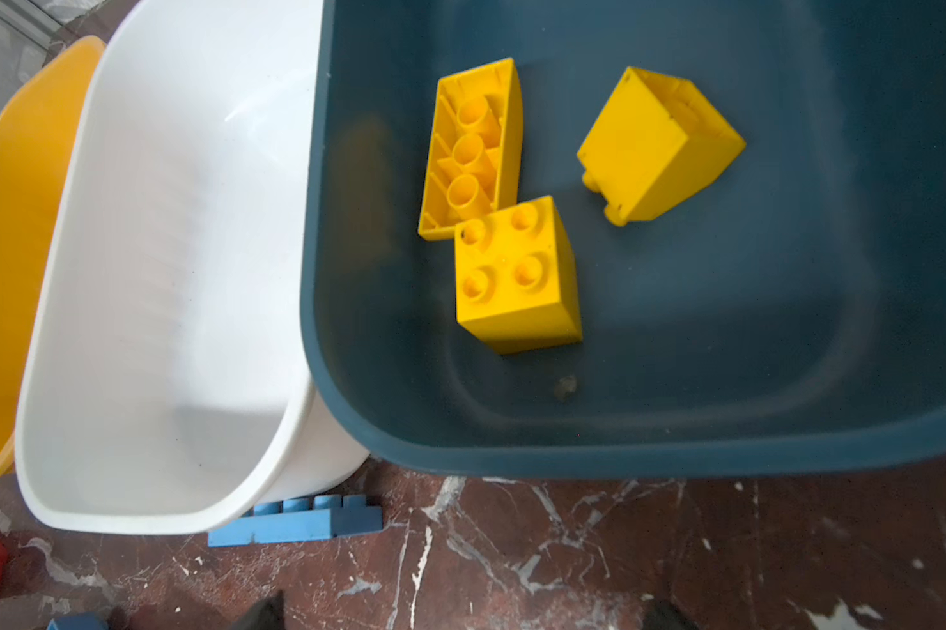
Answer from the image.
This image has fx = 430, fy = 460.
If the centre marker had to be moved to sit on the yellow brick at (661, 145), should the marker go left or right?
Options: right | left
right
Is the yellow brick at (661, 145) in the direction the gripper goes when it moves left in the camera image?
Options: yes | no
no
